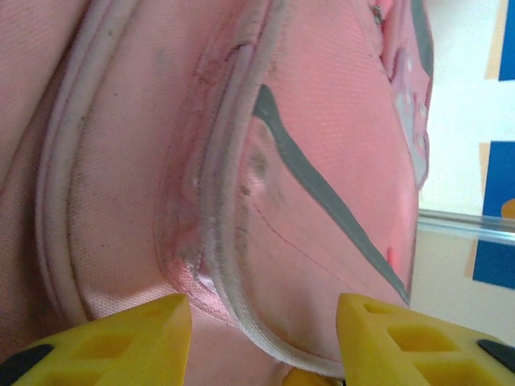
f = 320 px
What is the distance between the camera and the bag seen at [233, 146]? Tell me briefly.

The bag sits 7.9 cm from the camera.

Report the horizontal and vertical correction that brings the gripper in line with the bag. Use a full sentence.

For the TCP to aim directly at the bag, the required in-plane correction is 0.8 cm left and 4.7 cm up.

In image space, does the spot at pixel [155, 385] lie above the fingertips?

No.

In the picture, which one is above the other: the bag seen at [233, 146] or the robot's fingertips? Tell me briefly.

The bag seen at [233, 146] appears above the robot's fingertips in the picture.

